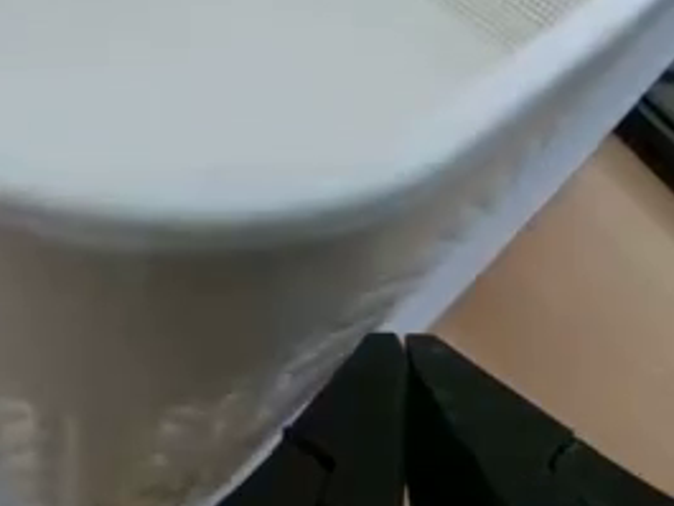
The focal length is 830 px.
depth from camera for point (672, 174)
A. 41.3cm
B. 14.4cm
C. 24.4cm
A. 41.3cm
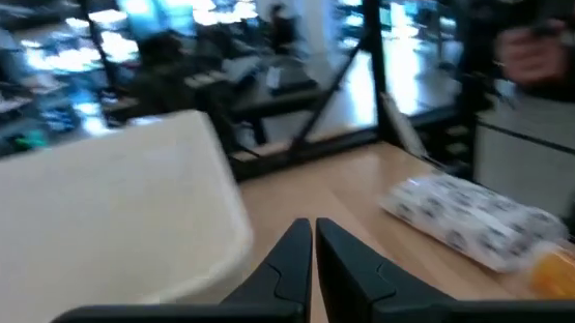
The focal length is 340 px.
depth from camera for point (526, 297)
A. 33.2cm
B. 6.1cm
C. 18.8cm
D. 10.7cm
A. 33.2cm
